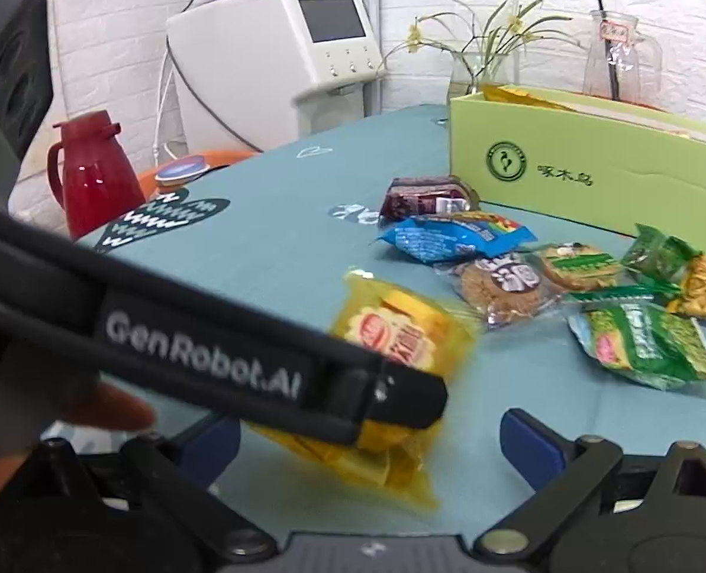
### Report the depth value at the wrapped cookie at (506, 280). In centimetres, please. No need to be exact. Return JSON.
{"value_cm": 22}

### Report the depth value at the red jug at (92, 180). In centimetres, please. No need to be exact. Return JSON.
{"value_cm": 53}

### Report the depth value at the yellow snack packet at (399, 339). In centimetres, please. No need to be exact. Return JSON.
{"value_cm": 16}

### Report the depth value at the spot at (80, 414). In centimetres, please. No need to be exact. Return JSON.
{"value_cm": 11}

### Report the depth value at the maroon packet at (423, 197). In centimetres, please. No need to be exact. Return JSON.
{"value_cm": 32}

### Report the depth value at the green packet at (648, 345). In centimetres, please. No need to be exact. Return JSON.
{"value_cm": 17}

